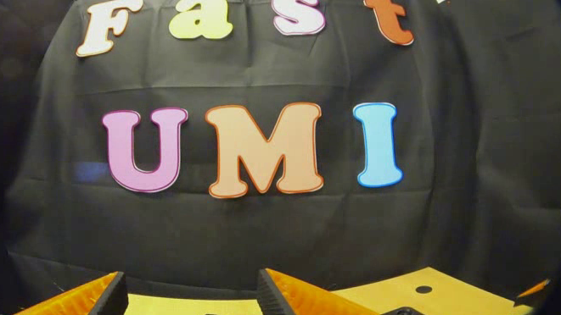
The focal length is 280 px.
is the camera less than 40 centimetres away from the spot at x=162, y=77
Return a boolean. False
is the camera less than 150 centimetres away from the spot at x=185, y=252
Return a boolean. True
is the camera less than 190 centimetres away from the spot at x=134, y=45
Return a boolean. True
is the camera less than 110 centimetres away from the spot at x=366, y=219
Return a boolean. True
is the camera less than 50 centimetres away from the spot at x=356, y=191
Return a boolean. False
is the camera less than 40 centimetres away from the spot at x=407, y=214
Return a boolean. False
